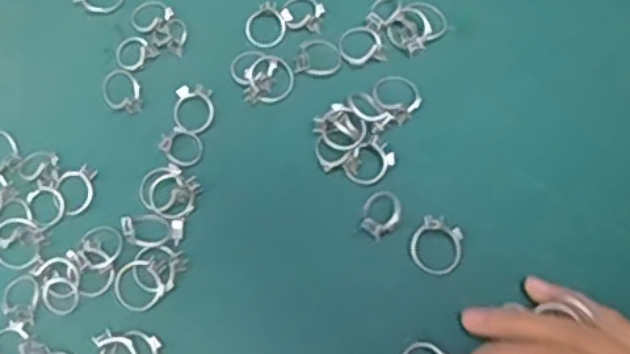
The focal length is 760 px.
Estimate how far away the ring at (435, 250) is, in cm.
33.6
